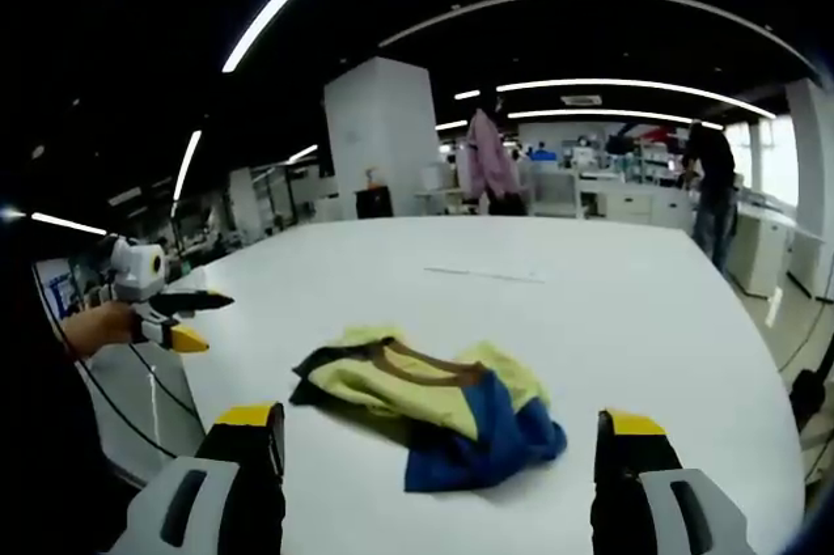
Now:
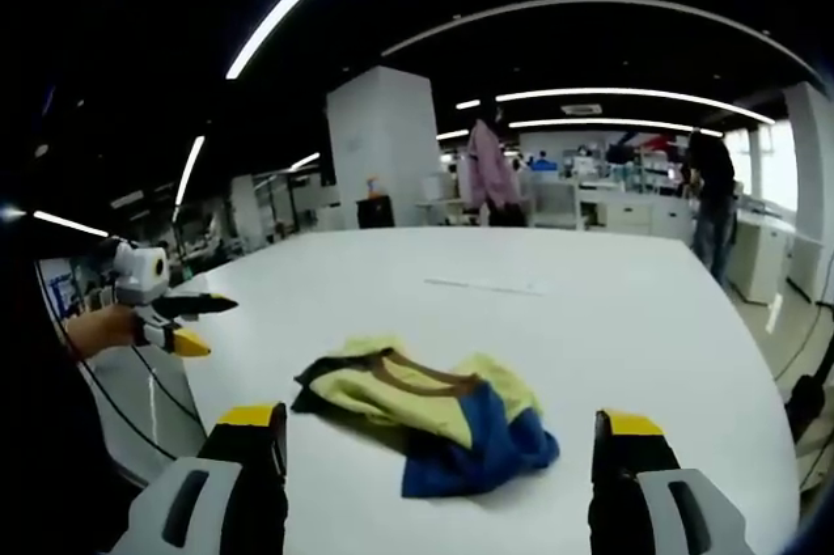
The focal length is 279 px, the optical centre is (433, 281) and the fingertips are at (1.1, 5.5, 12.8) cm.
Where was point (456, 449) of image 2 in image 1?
[461, 440]
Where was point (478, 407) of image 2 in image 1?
[483, 397]
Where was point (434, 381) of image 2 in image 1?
[436, 370]
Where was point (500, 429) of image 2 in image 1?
[506, 419]
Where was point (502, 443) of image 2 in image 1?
[508, 433]
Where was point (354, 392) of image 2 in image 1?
[354, 382]
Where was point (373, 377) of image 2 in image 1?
[374, 367]
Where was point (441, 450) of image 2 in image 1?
[446, 442]
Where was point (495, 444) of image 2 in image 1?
[501, 435]
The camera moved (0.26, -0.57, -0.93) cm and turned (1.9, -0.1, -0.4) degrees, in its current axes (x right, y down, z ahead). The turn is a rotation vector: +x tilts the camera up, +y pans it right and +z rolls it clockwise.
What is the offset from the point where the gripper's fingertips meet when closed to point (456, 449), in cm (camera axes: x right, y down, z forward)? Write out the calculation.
Match in image 1: (461, 440)
Lens distortion: too large to triangulate
Depth ≈ 21.2 cm
Right of the camera ≈ 2.0 cm
Down from the camera ≈ 14.7 cm
From the fingertips = (right, down, depth) - fingertips = (2.0, 14.7, 21.2) - (1.1, 5.5, 12.8) = (0.9, 9.2, 8.4) cm
Would the fingertips close on that exact spot? no
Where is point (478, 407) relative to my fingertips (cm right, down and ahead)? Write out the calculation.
Match in image 1: (483, 397)
Lens distortion: small
With the camera's turn undone = (483, 397) rotated by (-1.9, 0.1, 0.4) degrees = (483, 408)
Parallax in x = 483 - 478 = 5 px, too small to triangulate
Depth ≈ 23.9 cm
Right of the camera ≈ 4.2 cm
Down from the camera ≈ 11.8 cm
From the fingertips = (right, down, depth) - fingertips = (4.2, 11.8, 23.9) - (1.1, 5.5, 12.8) = (3.1, 6.3, 11.1) cm
Would the fingertips close on that exact spot? no
